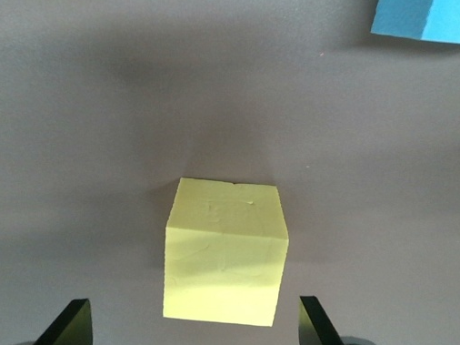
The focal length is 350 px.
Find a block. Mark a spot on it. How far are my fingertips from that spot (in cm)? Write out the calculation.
Where the fingertips would meet: pixel (195, 303), depth ≈ 16.4 cm
Block: pixel (227, 239), depth ≈ 17.7 cm
Forward = object depth - fingertip depth = 17.7 - 16.4 = 1.3 cm
Right of the fingertips ≈ 1.5 cm
Down from the fingertips ≈ -2.7 cm
Straight-line distance = √(forward² + right² + down²) = √(1.3² + 1.5² + (-2.7)²) = 3.4 cm
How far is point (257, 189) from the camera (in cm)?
22.2
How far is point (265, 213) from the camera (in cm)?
19.7
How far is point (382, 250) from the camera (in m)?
0.24
